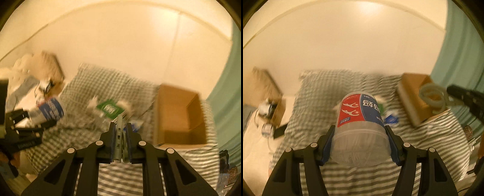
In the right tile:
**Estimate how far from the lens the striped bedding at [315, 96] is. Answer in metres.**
~0.371 metres

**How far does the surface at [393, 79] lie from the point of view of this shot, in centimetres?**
~46.9 centimetres

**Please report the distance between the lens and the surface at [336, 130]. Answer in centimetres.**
~9.1 centimetres

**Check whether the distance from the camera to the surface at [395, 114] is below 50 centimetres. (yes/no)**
yes

